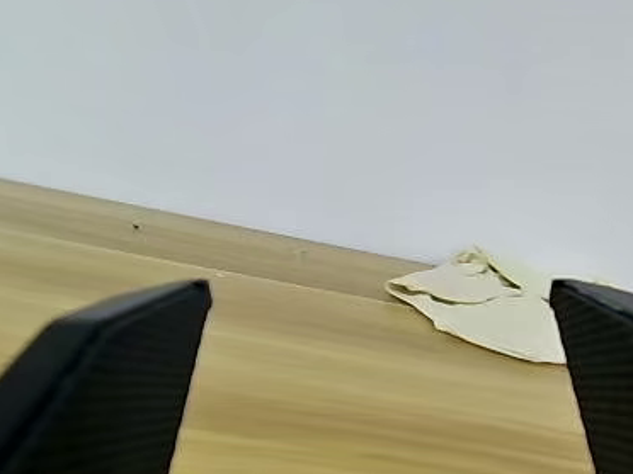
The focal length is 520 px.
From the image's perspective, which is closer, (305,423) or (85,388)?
(85,388)

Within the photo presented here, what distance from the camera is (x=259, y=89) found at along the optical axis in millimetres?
587

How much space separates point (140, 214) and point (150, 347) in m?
0.574

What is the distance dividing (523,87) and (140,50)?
42.2 centimetres

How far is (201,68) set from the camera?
58.2 centimetres

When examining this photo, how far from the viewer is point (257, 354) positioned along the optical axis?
0.369 metres

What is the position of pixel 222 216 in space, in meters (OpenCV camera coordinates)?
(-0.114, -0.024, 0.630)

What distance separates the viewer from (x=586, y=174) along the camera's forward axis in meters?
0.596

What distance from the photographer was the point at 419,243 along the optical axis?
633 mm

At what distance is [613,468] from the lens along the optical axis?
0.076 m

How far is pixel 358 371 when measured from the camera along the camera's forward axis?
1.233 ft

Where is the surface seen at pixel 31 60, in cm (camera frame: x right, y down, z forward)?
(-31.0, -19.2, 57.9)

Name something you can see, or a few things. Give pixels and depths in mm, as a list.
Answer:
- small crumpled cream cloth (485, 299): 550 mm

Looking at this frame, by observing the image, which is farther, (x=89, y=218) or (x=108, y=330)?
(x=89, y=218)

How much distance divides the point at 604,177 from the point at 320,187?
1.086ft

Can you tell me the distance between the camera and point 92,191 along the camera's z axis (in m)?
0.620

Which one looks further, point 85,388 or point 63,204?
point 63,204

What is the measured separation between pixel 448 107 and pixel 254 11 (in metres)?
0.237
